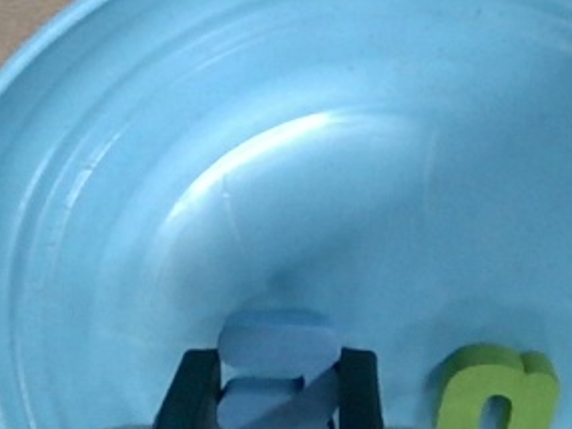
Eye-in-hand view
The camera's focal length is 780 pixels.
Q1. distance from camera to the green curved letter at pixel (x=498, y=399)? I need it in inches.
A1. 6.6 in.

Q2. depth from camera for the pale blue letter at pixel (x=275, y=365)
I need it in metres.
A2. 0.160 m.

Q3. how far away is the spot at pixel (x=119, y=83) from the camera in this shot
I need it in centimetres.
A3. 15.3 cm.

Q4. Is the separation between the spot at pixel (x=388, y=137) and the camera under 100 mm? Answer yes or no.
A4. No.

